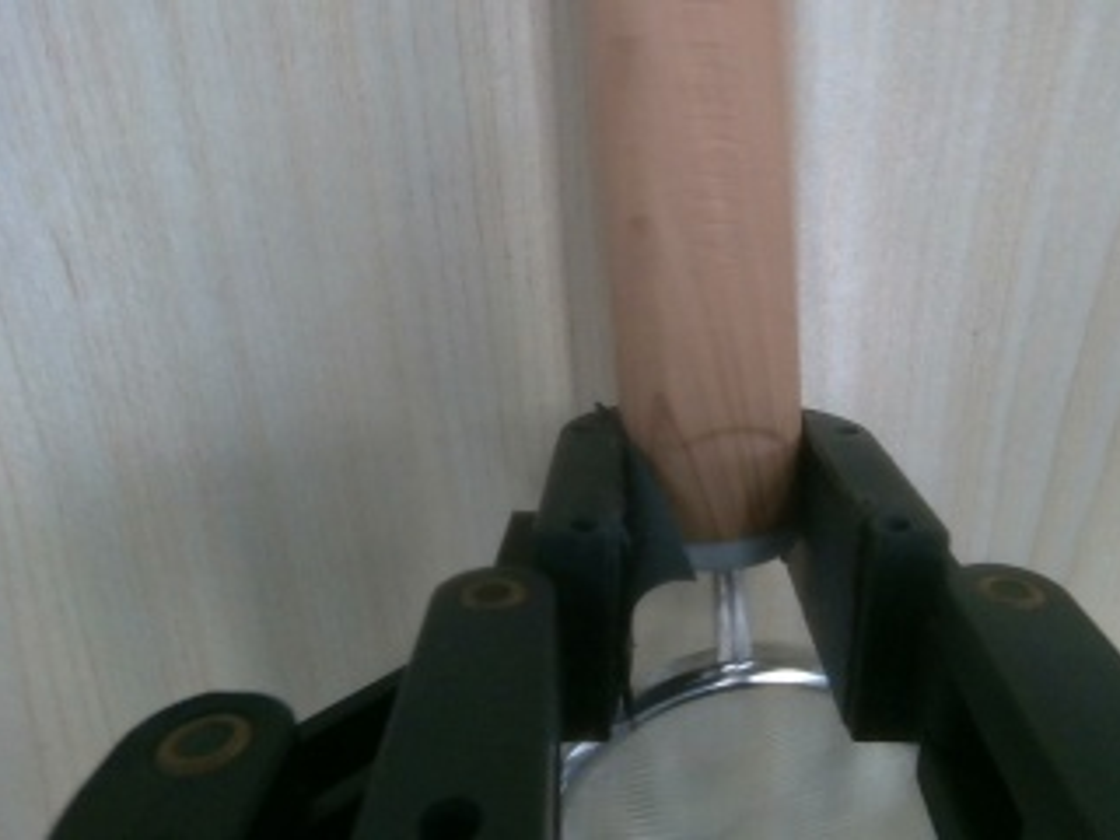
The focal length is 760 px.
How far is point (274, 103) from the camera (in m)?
0.097
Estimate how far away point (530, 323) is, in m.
0.112
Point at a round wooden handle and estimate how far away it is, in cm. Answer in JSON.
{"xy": [687, 78], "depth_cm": 7.9}
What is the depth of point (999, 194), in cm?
11.0
